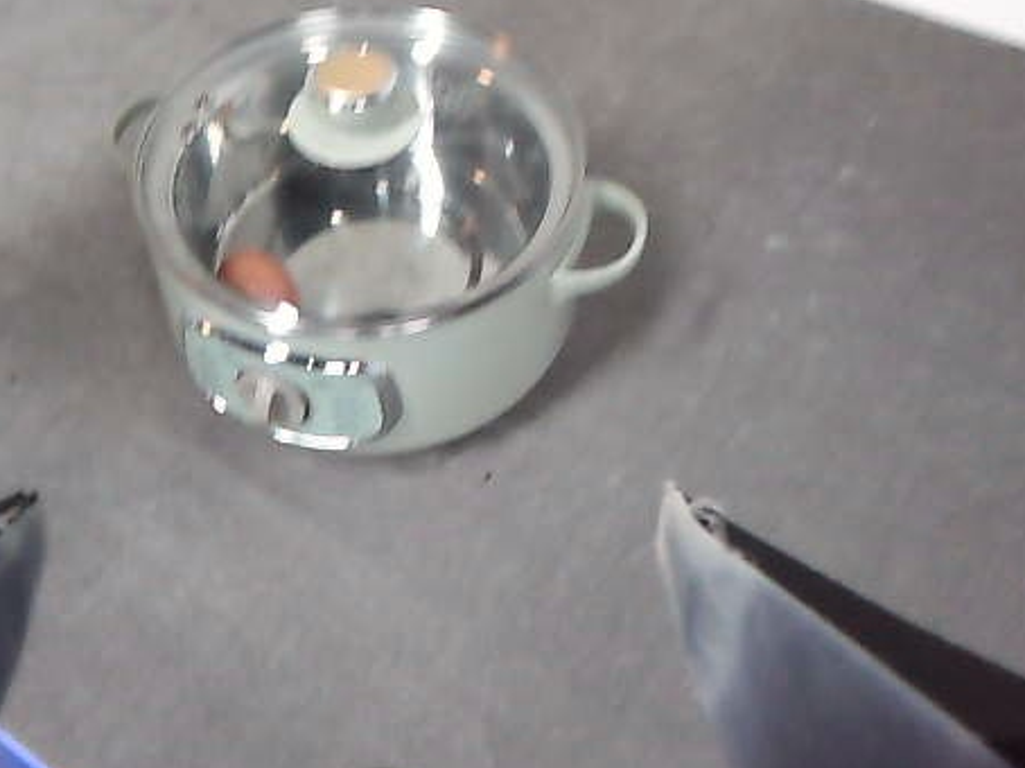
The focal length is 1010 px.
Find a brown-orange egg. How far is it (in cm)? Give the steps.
Pixel: (256, 274)
Edges: (228, 256), (296, 301)
Span in the image = √((296 − 228)² + (301 − 256)²) = 82 px
Actual span ≈ 4.7 cm
Depth = focal length × actual span ÷ span in the image = 1010 × 4.7 ÷ 82 = 57.9 cm
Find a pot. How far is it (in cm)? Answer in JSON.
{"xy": [366, 199], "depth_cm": 64.7}
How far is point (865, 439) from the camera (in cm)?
57.2
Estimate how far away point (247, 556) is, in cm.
55.4
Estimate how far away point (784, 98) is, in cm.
73.1
